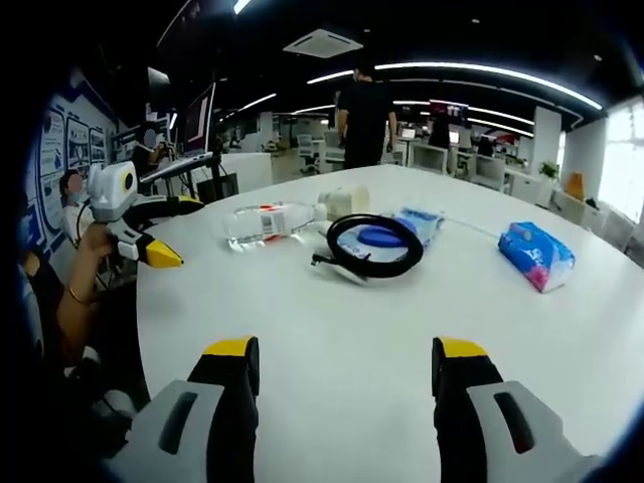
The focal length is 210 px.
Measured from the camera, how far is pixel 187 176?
1226mm

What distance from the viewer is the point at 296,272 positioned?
274mm

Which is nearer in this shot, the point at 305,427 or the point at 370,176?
the point at 305,427

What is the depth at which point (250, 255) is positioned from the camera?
30.6 centimetres

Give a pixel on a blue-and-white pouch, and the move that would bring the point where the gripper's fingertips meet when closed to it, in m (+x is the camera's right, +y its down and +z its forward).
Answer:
(418, 223), offset (0.120, -0.094, 0.238)

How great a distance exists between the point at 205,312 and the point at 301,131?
573.2 cm

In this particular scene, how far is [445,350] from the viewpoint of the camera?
0.276ft

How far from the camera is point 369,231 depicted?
0.33 metres

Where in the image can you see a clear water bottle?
[266, 219]

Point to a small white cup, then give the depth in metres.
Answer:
[344,200], 0.379 metres

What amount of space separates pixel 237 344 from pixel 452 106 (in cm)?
399.8

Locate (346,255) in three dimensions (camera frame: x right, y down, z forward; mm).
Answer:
(2, 12, 255)

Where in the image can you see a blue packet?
[536,256]

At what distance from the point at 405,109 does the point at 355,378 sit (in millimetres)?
4434

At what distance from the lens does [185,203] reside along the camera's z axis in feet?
0.89

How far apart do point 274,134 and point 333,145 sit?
7.585ft

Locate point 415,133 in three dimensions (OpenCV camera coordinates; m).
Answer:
(1.337, -2.130, 3.503)

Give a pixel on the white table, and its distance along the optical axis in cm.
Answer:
(332, 312), 21.7 cm

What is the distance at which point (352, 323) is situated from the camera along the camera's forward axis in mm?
204

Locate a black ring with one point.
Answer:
(377,245)

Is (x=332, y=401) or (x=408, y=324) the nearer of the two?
(x=332, y=401)

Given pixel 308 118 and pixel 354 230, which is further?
pixel 308 118

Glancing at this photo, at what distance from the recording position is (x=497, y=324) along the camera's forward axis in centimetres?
18.8
